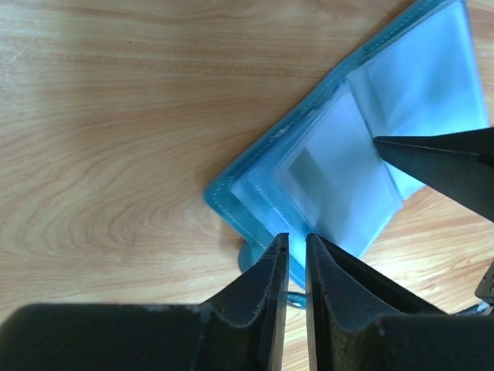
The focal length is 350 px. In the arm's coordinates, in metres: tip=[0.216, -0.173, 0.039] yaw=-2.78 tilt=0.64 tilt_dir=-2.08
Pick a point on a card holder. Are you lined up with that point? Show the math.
Card holder: at (311, 183)
Where the gripper would land, going straight down: (270, 213)
Offset right in the picture ≈ 0.018 m
Offset up in the picture ≈ 0.016 m
Picture right, in the arm's axes = (cos(yaw), sin(yaw)) = (cos(-2.78), sin(-2.78)) = (-0.935, -0.354)
Picture up, in the arm's axes = (-sin(yaw), cos(yaw)) = (0.354, -0.935)
Move = offset right · picture right + offset up · picture up = 0.018 · (-0.935, -0.354) + 0.016 · (0.354, -0.935) = (-0.011, -0.021) m
Goal = tip + move = (0.216, -0.173) + (-0.011, -0.021) = (0.205, -0.194) m
Distance to move = √((-0.011)² + (-0.021)²) = 0.024 m
Lined up (within 0.02 m)? 0.024 ≥ 0.02, so no
